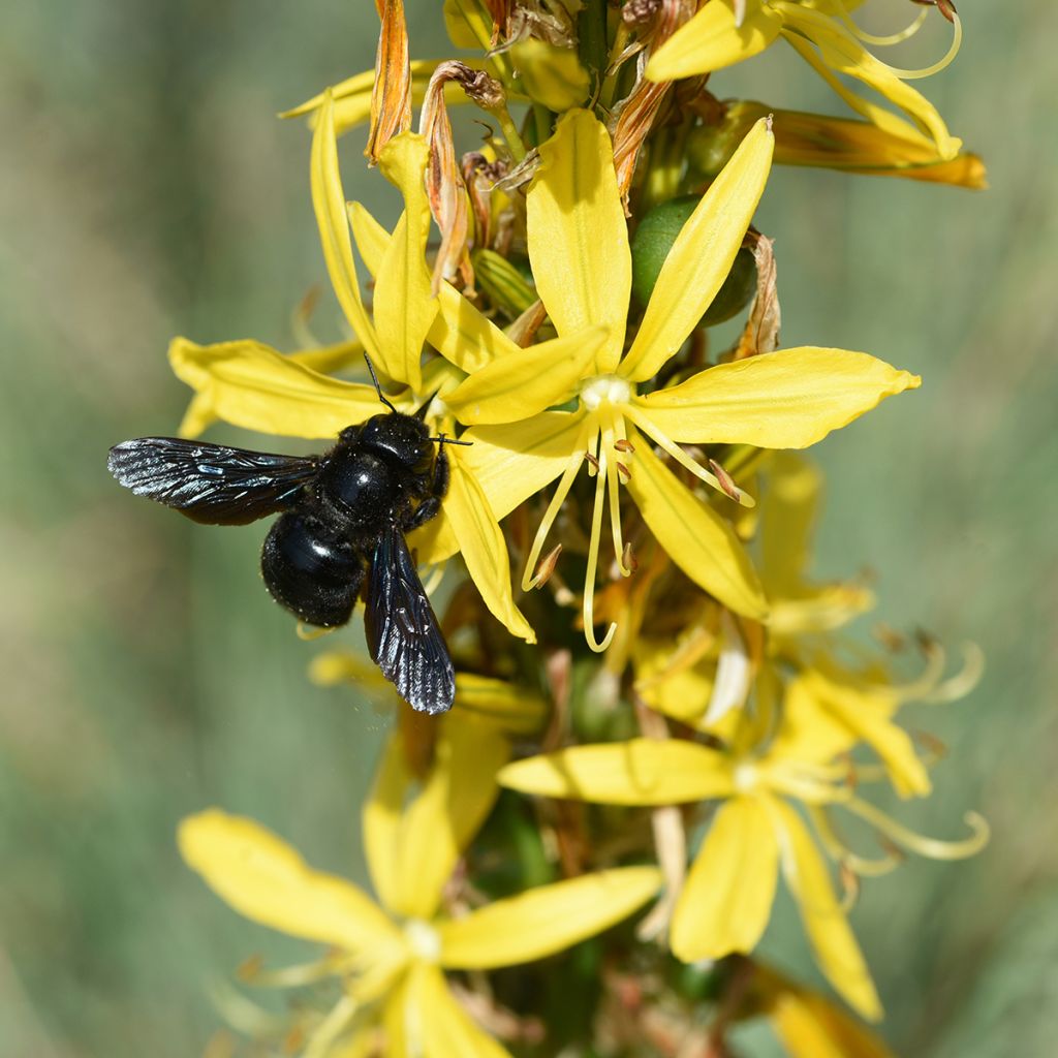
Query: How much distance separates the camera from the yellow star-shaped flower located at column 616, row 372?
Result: About 202 mm.
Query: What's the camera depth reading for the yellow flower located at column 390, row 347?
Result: About 201 mm.
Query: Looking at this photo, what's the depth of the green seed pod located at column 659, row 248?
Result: About 199 mm.
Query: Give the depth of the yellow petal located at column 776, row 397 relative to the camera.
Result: About 195 mm.
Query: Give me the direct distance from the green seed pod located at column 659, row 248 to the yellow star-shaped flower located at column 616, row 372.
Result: About 13 mm.
